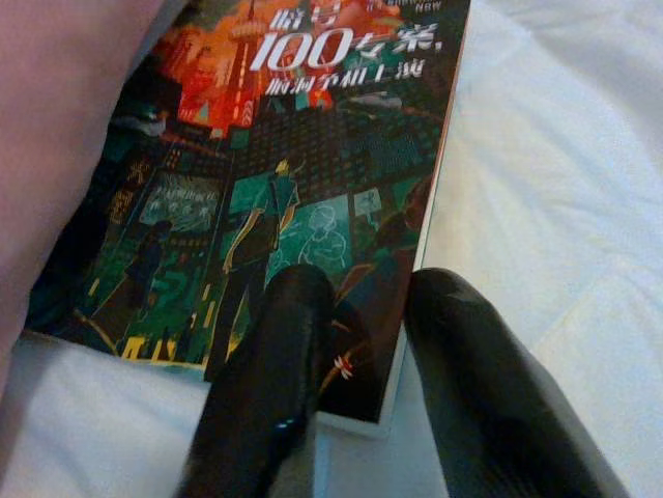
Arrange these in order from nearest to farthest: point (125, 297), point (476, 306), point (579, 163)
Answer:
point (476, 306) → point (125, 297) → point (579, 163)

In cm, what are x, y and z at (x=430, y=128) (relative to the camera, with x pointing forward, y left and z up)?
(15.1, -3.6, 4.3)

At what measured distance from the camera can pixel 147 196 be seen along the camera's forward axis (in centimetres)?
15.8

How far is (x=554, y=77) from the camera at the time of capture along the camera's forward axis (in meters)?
0.196

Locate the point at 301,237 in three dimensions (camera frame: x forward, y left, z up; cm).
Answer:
(13.2, 0.9, 0.3)

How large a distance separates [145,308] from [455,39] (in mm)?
158

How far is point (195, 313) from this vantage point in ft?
0.419

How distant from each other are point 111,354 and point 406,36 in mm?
160

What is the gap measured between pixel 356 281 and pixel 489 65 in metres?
0.133

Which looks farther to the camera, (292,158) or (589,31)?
(589,31)

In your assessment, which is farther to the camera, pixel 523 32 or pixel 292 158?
pixel 523 32

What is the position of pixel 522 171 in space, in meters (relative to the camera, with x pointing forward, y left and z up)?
(0.165, -0.075, 0.030)

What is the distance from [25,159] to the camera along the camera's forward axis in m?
0.102

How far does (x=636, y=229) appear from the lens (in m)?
0.155

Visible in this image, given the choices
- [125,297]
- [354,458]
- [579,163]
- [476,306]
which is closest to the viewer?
[476,306]

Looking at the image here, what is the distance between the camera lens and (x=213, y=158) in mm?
163

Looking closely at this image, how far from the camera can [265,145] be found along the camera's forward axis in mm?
159

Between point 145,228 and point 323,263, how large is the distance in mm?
69

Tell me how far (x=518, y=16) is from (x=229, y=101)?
15.7cm

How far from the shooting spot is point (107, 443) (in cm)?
11.9

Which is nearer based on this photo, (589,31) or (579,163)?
(579,163)

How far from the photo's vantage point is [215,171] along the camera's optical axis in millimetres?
159
